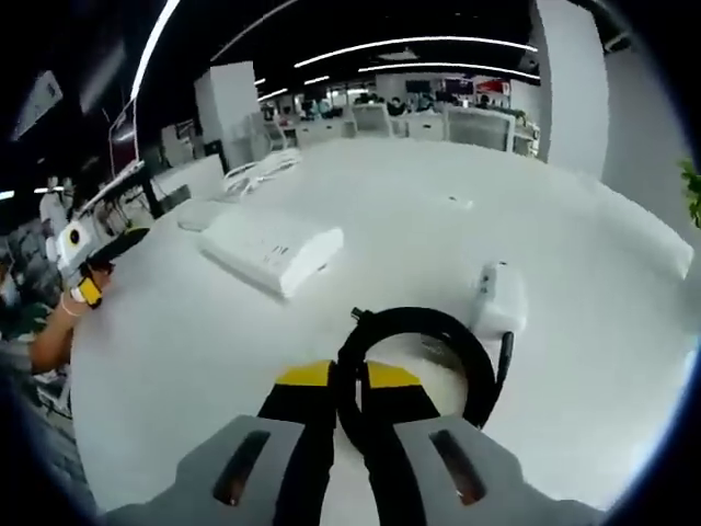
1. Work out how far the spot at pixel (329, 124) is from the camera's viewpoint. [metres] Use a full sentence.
Relative to the camera, the spot at pixel (329, 124) sits at a depth of 2.449 metres.
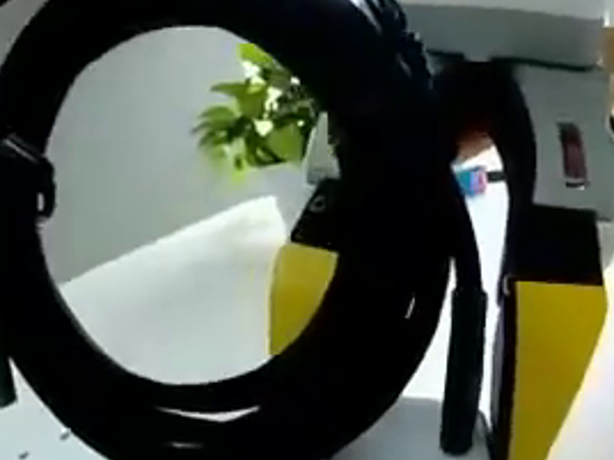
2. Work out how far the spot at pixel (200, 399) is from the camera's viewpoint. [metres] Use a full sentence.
Relative to the camera, the spot at pixel (200, 399) sits at a depth of 0.086 metres.
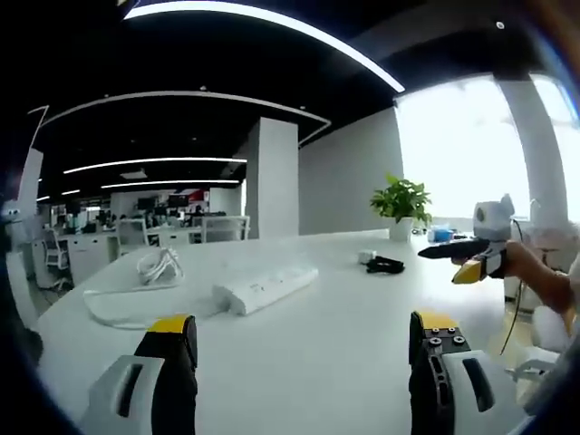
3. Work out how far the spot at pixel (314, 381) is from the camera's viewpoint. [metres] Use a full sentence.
Relative to the camera, the spot at pixel (314, 381) sits at a depth of 0.129 metres.
